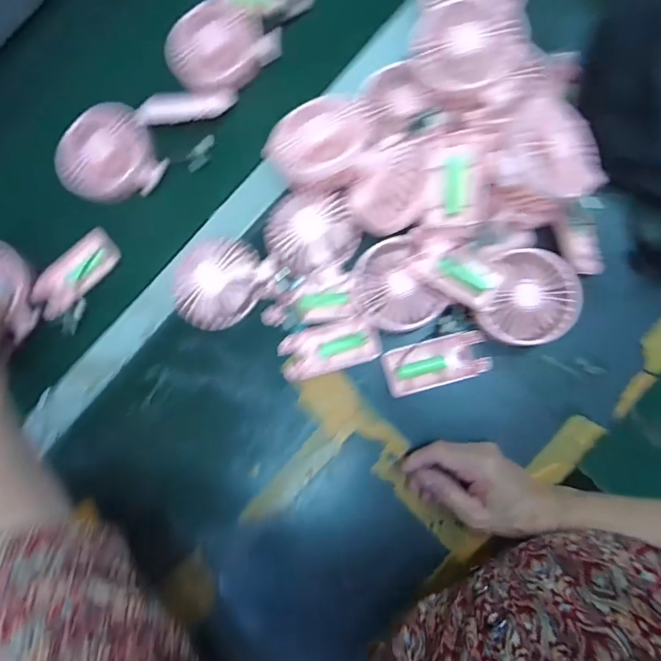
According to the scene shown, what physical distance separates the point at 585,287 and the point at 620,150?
127 millimetres

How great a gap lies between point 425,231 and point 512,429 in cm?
20.8

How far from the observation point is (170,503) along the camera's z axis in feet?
1.431

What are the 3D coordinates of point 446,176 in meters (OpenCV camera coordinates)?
(0.100, -0.132, 0.361)

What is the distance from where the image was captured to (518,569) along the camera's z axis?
308mm

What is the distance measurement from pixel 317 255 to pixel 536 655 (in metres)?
0.333

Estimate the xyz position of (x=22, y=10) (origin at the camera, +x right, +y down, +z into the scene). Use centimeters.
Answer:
(-39.6, -41.2, 53.6)

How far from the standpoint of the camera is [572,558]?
0.281 metres

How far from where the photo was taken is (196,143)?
0.461 meters

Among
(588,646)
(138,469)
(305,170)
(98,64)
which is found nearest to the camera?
(588,646)

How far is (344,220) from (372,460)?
239 mm

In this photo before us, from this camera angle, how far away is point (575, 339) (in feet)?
1.366

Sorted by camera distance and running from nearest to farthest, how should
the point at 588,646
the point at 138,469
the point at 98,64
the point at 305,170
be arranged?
1. the point at 588,646
2. the point at 305,170
3. the point at 138,469
4. the point at 98,64

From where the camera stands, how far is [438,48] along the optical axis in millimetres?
372

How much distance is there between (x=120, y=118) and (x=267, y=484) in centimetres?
42.0

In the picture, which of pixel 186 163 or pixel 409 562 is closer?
pixel 409 562

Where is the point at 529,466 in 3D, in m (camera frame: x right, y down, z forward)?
(0.188, 0.129, 0.401)

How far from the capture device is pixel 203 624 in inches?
16.78

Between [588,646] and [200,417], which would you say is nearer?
[588,646]

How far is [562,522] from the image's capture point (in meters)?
0.345

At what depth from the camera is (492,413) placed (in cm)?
41.1

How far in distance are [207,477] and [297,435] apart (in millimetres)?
105

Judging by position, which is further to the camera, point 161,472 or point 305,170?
point 161,472
